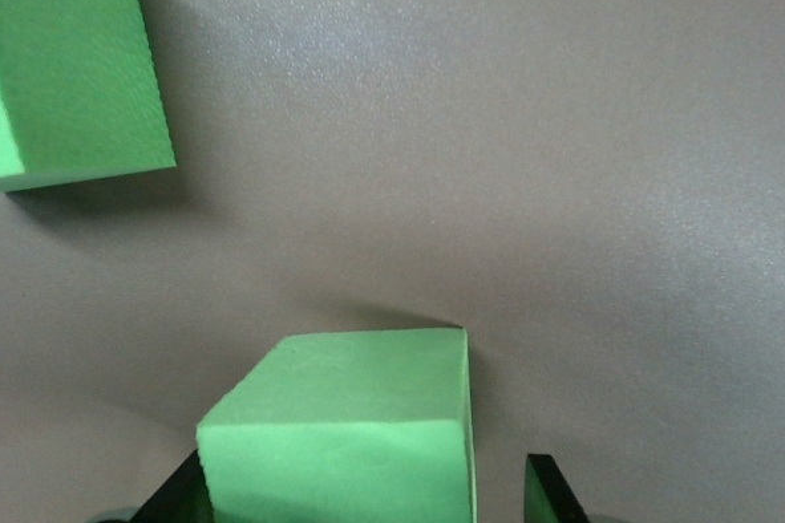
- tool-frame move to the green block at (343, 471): left by 0 cm; up by 3 cm; back by 5 cm
